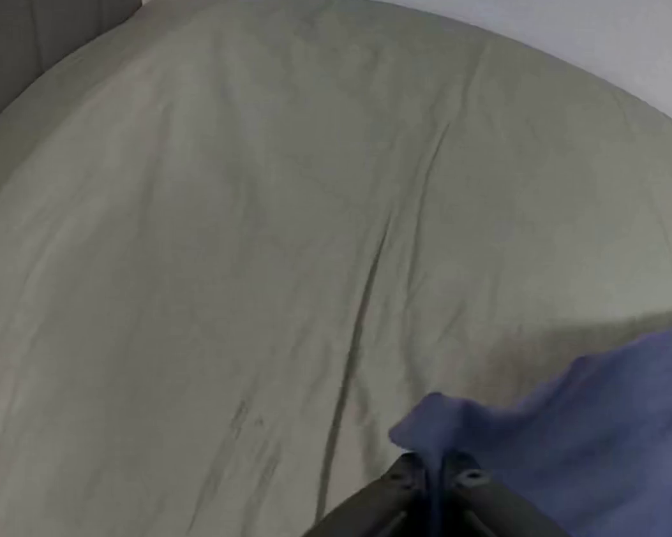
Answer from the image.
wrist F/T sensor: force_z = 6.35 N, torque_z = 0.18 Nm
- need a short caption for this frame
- Gripper pinching cloth over a bed
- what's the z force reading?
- 6.35 N
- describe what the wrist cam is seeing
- A dark gripper holds the edge of a blue-purple cloth above a wrinkled grey-green sheet, with a grey padded surface at the top left and a pale area at the top right.
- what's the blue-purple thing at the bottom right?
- a piece of fabric
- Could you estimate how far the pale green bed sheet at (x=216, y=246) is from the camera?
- It's roughly 9 inches from the lens.
